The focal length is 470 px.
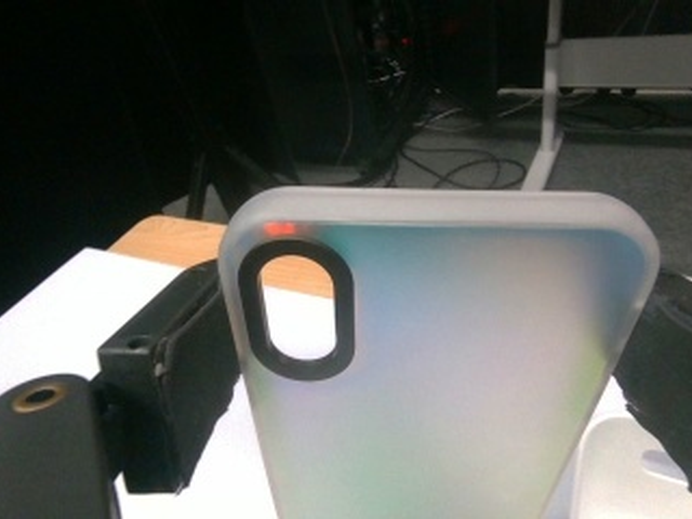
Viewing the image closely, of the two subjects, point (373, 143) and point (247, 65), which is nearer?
point (247, 65)

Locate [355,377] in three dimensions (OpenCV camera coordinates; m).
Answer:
(0.002, 0.020, 0.081)

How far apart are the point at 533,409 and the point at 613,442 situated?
0.156 m

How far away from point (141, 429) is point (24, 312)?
0.554 metres

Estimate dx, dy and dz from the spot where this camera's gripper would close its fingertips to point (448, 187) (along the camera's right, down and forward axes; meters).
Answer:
(0.343, -0.258, 1.503)

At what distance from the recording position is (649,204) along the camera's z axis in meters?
1.325

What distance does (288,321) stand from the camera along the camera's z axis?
427 millimetres

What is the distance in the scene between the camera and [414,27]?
1.787 metres

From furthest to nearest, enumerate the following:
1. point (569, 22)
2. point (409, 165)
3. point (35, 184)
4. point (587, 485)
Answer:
point (409, 165) → point (569, 22) → point (35, 184) → point (587, 485)

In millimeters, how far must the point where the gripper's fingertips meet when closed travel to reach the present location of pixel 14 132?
1241

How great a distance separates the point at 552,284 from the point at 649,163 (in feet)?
5.635

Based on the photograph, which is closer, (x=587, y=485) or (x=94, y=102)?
(x=587, y=485)

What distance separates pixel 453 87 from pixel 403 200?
188.9cm

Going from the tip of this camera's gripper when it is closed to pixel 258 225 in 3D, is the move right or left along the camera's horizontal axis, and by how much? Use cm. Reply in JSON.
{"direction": "left", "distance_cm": 2.8}

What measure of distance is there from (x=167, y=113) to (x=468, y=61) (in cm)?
100.6

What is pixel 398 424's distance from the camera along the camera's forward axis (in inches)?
3.44

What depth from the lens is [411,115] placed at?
1.922 metres

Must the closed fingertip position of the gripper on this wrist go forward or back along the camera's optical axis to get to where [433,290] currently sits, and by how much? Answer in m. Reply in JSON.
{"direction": "back", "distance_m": 0.041}

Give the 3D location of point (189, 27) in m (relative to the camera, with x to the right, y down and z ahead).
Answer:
(-0.441, -0.660, 1.356)

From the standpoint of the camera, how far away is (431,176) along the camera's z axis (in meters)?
1.691

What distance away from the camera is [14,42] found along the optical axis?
1.050 meters

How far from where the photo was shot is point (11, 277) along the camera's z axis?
110.1 centimetres

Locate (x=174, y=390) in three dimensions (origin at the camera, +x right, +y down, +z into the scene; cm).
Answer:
(-2.5, 1.9, 7.0)

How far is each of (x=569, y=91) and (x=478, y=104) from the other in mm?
481

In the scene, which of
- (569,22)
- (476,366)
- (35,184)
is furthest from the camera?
(569,22)

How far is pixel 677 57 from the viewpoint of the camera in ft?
4.065

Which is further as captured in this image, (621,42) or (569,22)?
(569,22)
